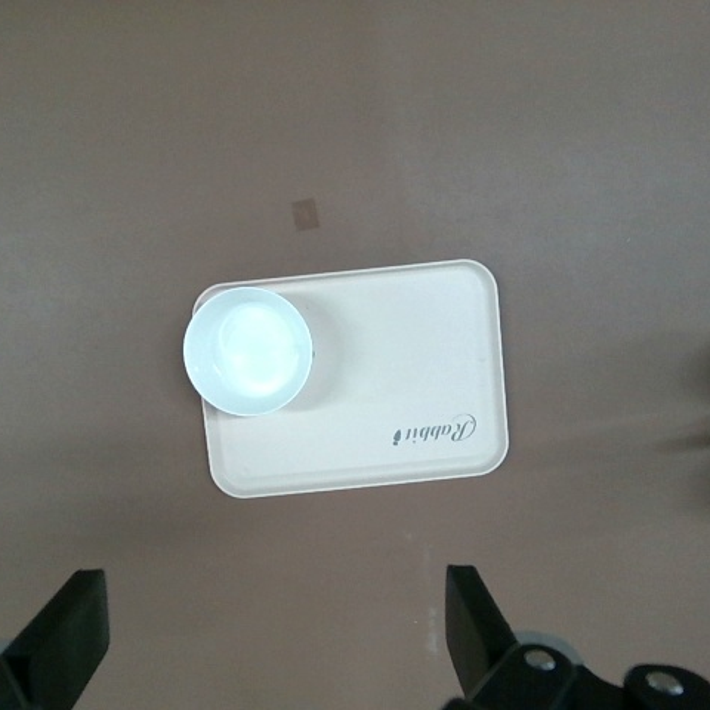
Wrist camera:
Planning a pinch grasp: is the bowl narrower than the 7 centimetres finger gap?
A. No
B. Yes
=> A.
